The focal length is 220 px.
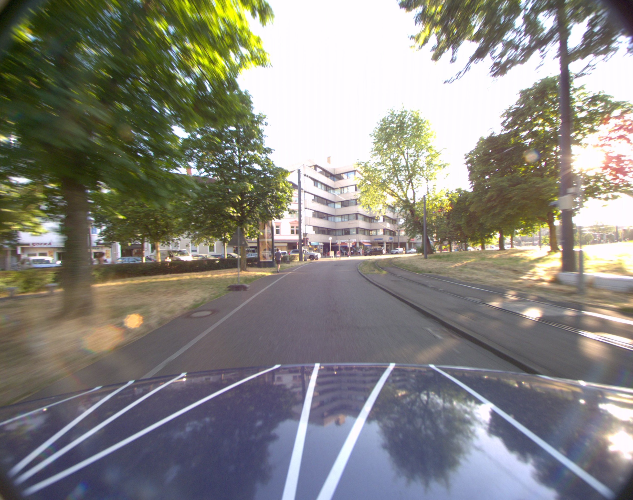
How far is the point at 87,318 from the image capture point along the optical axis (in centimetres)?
449

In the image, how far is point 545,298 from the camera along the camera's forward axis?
6.46 meters

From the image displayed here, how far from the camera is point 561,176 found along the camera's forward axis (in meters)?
8.25

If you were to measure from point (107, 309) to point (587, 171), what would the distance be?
2864 cm

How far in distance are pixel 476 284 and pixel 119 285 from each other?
15.6 m

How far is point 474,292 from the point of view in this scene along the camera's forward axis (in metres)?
7.83

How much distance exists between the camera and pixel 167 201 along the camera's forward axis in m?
5.62

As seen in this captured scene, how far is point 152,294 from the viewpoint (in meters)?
7.77

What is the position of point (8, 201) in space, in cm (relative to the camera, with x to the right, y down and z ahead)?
(-904, -149, 649)

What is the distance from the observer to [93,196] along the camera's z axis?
16.9ft

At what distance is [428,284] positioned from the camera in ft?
31.7

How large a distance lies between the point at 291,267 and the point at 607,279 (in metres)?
17.6

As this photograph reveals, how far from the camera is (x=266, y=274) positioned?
1475 centimetres

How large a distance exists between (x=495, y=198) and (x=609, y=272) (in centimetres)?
1189

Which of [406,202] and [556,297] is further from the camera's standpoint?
[406,202]

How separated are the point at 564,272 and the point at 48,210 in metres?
18.5

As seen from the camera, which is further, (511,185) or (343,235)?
(343,235)

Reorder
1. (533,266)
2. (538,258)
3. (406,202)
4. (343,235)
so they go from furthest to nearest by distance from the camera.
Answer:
(343,235) → (406,202) → (538,258) → (533,266)

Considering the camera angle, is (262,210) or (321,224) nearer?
(262,210)

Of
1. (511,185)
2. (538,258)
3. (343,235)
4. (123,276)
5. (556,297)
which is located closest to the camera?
(556,297)

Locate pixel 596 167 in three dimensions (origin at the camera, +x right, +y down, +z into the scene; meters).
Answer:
(22.77, -6.89, 18.12)

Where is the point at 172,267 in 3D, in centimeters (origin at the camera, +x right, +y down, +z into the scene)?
(-937, 100, 1432)

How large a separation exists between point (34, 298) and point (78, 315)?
541 cm
